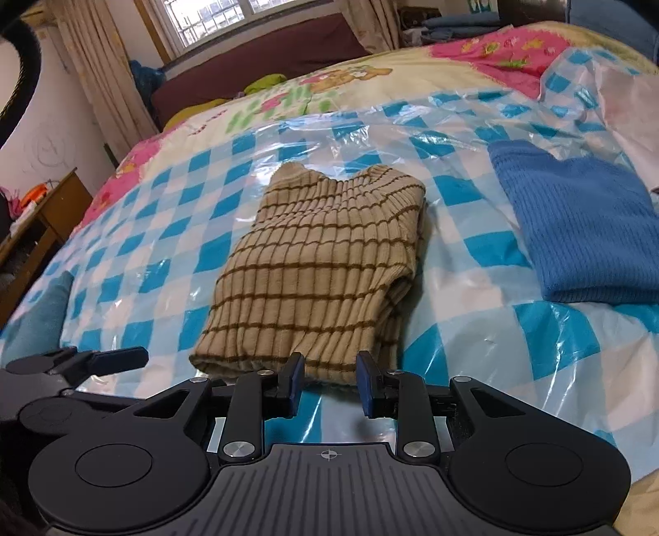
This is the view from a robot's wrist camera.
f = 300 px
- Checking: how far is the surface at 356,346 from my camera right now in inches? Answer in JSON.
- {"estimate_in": 7.5}
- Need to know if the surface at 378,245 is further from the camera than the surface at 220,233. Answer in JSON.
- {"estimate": false}
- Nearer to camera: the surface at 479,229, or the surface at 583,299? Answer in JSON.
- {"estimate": "surface at 583,299"}
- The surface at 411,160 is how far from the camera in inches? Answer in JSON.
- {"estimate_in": 15.2}
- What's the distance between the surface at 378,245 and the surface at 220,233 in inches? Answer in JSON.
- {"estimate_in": 9.9}
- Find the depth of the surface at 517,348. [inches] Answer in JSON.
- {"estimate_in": 6.5}
